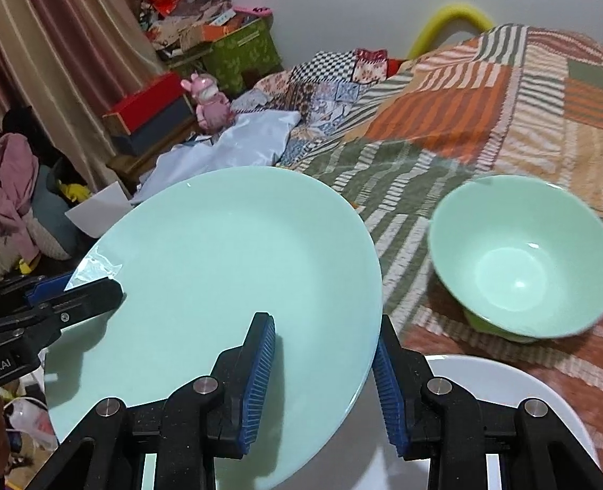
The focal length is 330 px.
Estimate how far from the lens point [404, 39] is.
Approximately 130.0 cm
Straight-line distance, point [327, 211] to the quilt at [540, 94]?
Approximately 46.8 cm
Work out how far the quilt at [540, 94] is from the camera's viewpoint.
Approximately 36.4 cm
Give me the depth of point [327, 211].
Approximately 14.4 cm
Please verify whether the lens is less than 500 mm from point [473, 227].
Yes
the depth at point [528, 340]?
Approximately 16.4 cm
